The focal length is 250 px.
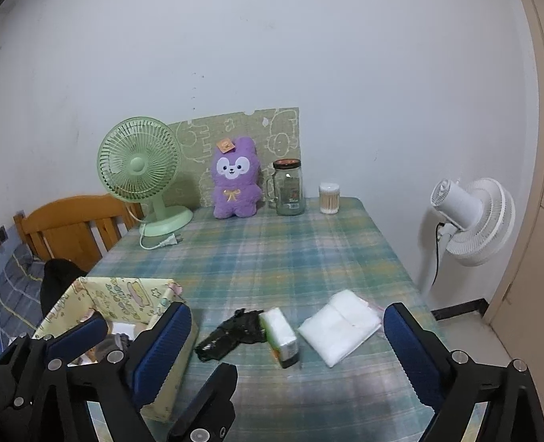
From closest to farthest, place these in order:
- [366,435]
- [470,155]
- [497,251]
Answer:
[366,435]
[497,251]
[470,155]

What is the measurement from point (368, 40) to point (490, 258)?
0.707 meters

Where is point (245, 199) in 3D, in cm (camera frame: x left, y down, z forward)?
(6.9, -5.7, 64.7)

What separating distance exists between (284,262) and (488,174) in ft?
2.828

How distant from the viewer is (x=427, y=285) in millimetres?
878

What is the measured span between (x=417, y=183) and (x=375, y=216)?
18.8cm

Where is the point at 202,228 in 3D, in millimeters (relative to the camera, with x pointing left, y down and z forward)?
(183, 18, 630)

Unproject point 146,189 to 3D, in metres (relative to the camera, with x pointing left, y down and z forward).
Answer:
(0.310, -0.081, 0.548)

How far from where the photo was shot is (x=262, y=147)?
0.690m

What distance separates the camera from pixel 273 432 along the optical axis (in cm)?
18.0

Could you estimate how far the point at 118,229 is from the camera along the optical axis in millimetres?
808

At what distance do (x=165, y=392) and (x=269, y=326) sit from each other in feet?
0.466

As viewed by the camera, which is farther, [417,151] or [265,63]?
[417,151]

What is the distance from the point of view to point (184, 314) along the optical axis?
0.104 metres

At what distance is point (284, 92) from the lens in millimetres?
618

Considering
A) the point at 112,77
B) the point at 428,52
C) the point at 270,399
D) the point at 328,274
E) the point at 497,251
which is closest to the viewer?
the point at 270,399

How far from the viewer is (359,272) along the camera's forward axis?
0.406 m

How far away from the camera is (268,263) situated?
0.463 meters

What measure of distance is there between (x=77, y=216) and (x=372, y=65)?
1.170m

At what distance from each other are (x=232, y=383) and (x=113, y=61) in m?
0.919

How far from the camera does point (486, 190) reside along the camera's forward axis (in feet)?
1.707

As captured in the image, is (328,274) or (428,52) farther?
(428,52)

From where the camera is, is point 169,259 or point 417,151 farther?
point 417,151
